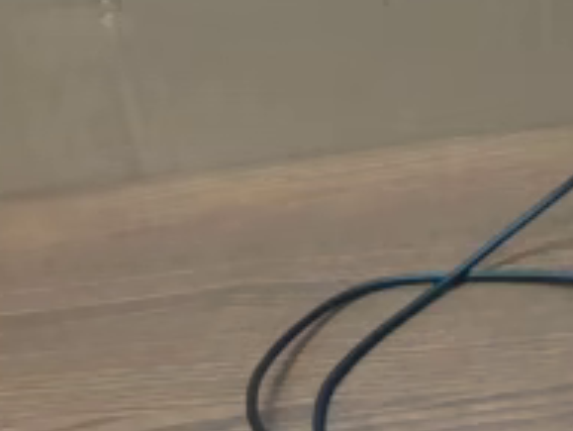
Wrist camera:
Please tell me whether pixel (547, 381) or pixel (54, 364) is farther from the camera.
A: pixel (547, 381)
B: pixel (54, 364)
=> B
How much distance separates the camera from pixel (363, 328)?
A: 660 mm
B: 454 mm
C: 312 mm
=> B
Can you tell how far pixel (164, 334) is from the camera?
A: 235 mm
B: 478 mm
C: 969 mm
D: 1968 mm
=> B
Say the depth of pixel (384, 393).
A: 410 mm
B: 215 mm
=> A
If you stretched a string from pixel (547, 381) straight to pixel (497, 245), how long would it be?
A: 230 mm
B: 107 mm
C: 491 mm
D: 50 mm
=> B
